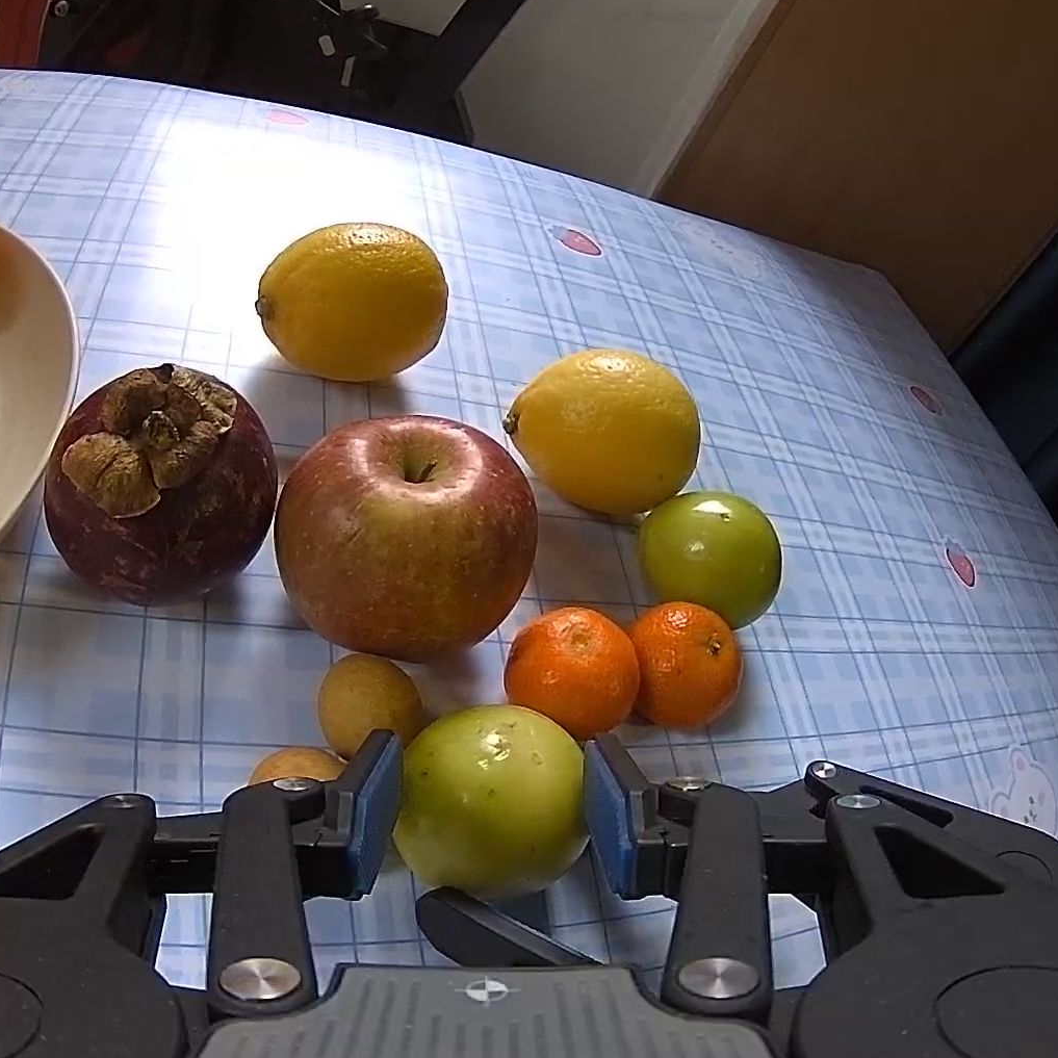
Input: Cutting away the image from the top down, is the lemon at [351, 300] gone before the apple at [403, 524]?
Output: Yes
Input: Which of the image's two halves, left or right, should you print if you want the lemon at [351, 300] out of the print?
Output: Right
